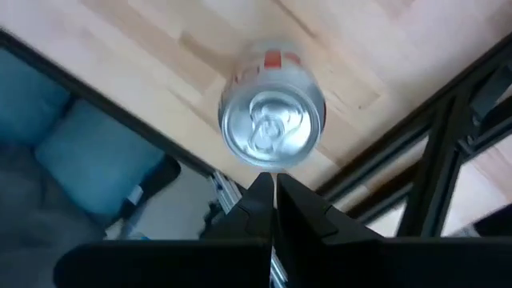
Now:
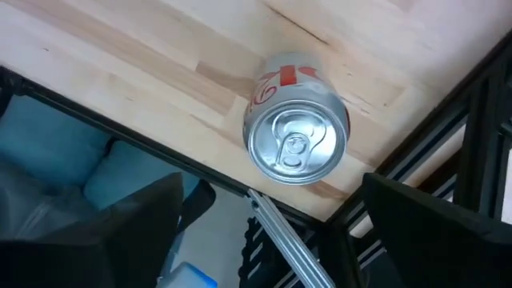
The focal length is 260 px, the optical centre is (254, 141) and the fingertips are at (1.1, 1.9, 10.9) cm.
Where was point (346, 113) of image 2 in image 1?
[324, 105]
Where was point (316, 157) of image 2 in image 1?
[288, 145]
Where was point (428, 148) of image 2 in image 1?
[391, 155]
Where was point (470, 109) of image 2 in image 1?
[434, 124]
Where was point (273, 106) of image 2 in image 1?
[253, 87]
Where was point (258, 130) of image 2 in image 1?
[234, 109]
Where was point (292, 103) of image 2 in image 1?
[273, 86]
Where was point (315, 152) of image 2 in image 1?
[288, 139]
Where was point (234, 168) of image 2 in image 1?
[203, 147]
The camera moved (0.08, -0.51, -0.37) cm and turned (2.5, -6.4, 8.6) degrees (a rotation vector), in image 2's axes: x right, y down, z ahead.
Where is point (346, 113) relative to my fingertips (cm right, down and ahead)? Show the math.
Same point in image 1: (324, 105)
Lens distortion: small
With the camera's turn undone = (324, 105) rotated by (-2.5, 6.4, -8.6) degrees = (350, 103)
Disparity in y = 103 - 113 = -10 px
Pixels from centre = 103 - 141 = -38 px
Depth = (focal length * move down - pixels from centre * move ahead) / disparity = (260 * (-0.51) - (-38) * (-0.37)) / (-10) = (-132.6 - 14.06) / (-10) = -146.66 / (-10) = 14.7 cm
Right of the camera = (x - centre x) * depth / focal length = (346 - 254) * 14.7 / 260 = 5.2 cm
Down from the camera = (y - centre y) * depth / focal length = (113 - 141) * 14.7 / 260 = -1.6 cm
Offset = (right, down, depth) - fingertips = (5.2, -1.6, 14.7) - (1.1, 1.9, 10.9) = (4.1, -3.5, 3.8) cm
Between the fingers? no
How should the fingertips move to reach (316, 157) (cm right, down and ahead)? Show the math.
Same point in image 1: (288, 145)
Lens distortion: small
With the camera's turn undone = (288, 145) rotated by (-2.5, 6.4, -8.6) degrees = (319, 149)
Disparity in y = 149 - 157 = -8 px, too small to triangulate
Estimated depth ≈ 15.3 cm
Right of the camera = (x - centre x) * depth / focal length = (316 - 254) * 15.3 / 260 = 3.6 cm
Down from the camera = (y - centre y) * depth / focal length = (157 - 141) * 15.3 / 260 = 0.9 cm
Offset = (right, down, depth) - fingertips = (3.6, 0.9, 15.3) - (1.1, 1.9, 10.9) = (2.5, -1.0, 4.4) cm
Between the fingers? no
